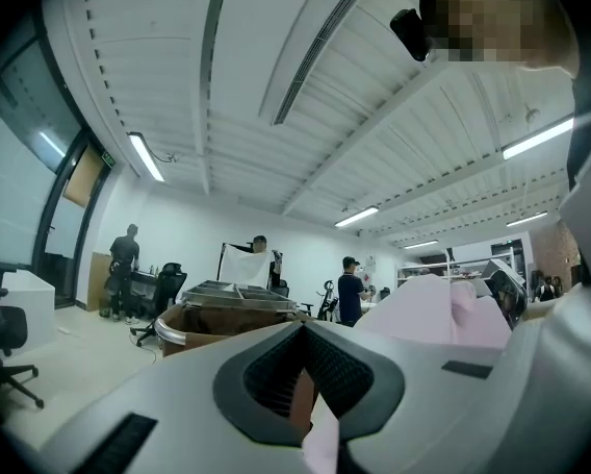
Query: I'd like the distance from the camera to the spot at pixel (337, 180). Tell me briefly.
Result: 8.9 feet from the camera.
Query: What's the z-distance of the spot at pixel (215, 276) from the camera? Tell me briefly.
Result: I'd say 10.2 feet.
Query: How far from the camera would you say the spot at pixel (432, 213) is? Tell me briefly.
Result: I'd say 9.8 feet.
Query: I need to know if the spot at pixel (296, 156) is closer than 20 feet to the camera. (Y/N)
Result: Y
Query: Give me the depth of the spot at pixel (242, 320). Tell me briefly.
Result: Roughly 1.7 feet.
Query: Find the distance between the spot at pixel (201, 275) and the camera. Tell me briefly.
Result: Roughly 9.7 feet from the viewpoint.
Query: Say the depth of the spot at pixel (182, 248). Tell me briefly.
Result: Estimated at 9.5 feet.
